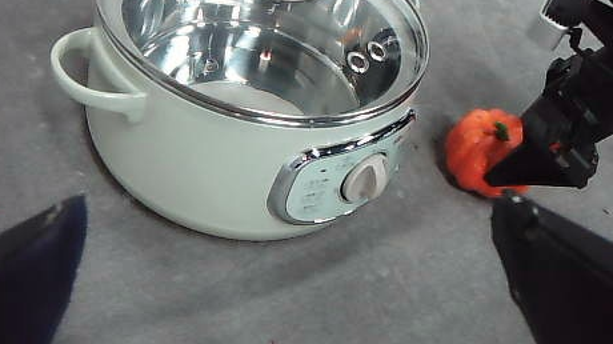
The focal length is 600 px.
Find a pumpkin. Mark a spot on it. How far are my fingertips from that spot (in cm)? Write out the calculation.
Where the fingertips would meet: pixel (291, 212), depth ≈ 13.3 cm
Pumpkin: pixel (472, 150), depth ≈ 51.2 cm
Forward = object depth − fingertip depth = 51.2 − 13.3 = 37.9 cm
Right of the fingertips ≈ 15.2 cm
Down from the fingertips ≈ 2.4 cm
Total distance = √(forward² + right² + down²) = √(37.9² + 15.2² + 2.4²) = 40.9 cm
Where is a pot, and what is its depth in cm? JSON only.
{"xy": [191, 156], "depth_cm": 37.1}
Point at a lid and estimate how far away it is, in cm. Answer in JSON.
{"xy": [191, 10], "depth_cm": 50.1}
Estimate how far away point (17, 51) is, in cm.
54.7
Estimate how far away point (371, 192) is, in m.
0.400
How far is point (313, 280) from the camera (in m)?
0.434
